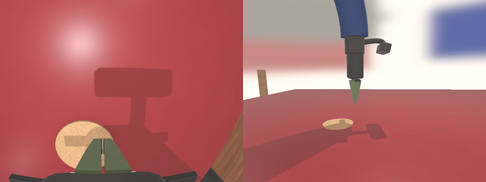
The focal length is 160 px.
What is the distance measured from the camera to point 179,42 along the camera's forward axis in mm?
203

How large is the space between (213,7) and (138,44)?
0.15 metres

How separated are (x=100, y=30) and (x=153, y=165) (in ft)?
0.74

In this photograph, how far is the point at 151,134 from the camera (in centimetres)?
22.8

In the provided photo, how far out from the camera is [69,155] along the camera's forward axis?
21.3 centimetres

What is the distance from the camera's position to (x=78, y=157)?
21.6 centimetres

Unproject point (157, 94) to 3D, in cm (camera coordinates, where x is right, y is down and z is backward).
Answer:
(5.2, 0.5, -21.5)

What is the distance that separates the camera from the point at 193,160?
25.6 centimetres

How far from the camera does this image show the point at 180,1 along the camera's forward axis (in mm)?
191

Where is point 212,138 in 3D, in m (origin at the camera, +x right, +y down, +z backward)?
(0.175, 0.086, -0.251)

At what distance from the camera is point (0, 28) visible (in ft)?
0.53

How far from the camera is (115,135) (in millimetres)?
220

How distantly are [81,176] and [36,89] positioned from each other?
6.35 inches

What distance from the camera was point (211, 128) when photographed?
24.4 centimetres

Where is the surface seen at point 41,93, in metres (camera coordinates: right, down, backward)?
(-0.108, 0.003, -0.191)
